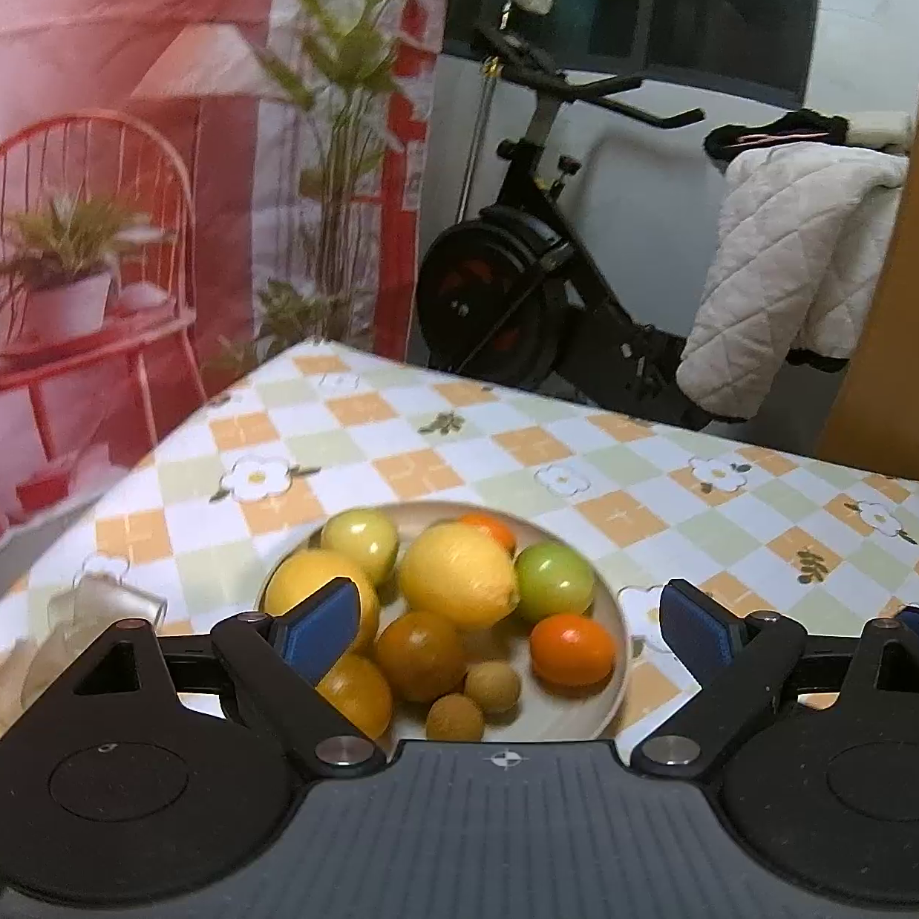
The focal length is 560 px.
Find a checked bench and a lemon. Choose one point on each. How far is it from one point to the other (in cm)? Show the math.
Checked bench: at (670, 503), depth ≈ 43.7 cm
Lemon: at (458, 574), depth ≈ 26.3 cm
Difference across the image ≈ 15.7 cm
Depth difference = 43.7 - 26.3 = 17.4 cm
Straight-line distance = sqrt(difference across the image^2 + depth difference^2) = sqrt(15.7^2 + 17.4^2) = 23.4 cm
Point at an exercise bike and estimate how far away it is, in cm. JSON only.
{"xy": [544, 281], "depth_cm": 122.3}
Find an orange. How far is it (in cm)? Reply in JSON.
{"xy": [570, 651], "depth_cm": 25.8}
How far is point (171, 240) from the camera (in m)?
0.695
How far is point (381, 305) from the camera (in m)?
1.110
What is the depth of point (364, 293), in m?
1.062
